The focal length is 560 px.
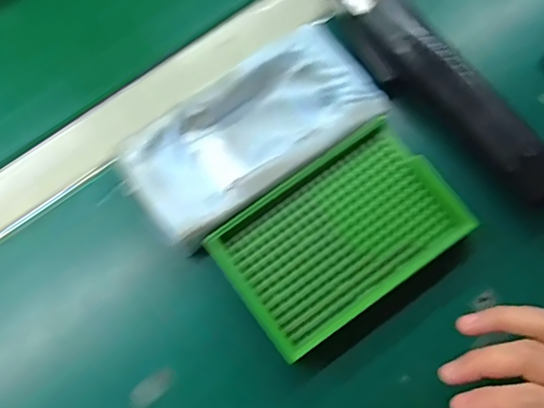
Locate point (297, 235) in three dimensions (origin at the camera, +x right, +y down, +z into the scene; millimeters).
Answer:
(16, 20, 348)

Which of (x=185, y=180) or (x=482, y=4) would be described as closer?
(x=185, y=180)

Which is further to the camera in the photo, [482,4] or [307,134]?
[482,4]

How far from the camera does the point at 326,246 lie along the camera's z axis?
13.64 inches

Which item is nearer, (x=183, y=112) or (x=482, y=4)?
(x=183, y=112)

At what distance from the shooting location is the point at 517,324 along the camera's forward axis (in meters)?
0.288

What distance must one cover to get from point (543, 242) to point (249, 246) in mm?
185

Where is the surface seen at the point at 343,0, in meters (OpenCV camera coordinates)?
(0.048, -0.137, 0.373)

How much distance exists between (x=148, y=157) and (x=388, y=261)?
0.161 m

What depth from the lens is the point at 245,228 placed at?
0.351m

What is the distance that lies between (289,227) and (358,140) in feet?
0.236

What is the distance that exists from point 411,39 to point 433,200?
105 mm

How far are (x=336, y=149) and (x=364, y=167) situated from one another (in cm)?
2.1

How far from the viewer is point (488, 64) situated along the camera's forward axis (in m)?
0.419

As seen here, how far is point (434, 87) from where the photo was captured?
1.181 feet

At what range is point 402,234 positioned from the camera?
1.138ft

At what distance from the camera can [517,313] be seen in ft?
0.954

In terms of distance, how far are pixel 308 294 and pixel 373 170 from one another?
0.297 ft

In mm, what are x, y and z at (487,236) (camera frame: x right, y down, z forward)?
(139, 21, 358)

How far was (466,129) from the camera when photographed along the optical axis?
35.4cm

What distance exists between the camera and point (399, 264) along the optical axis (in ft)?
1.117
